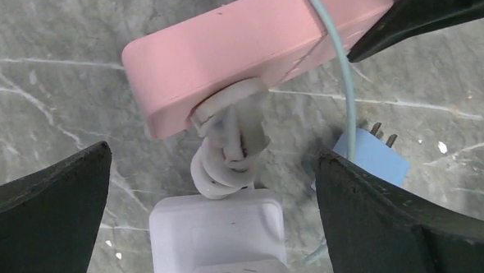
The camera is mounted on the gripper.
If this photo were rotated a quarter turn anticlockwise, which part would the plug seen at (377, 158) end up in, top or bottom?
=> Top
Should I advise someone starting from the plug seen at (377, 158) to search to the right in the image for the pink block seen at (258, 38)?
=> No
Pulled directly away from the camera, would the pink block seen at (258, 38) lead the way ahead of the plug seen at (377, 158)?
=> No
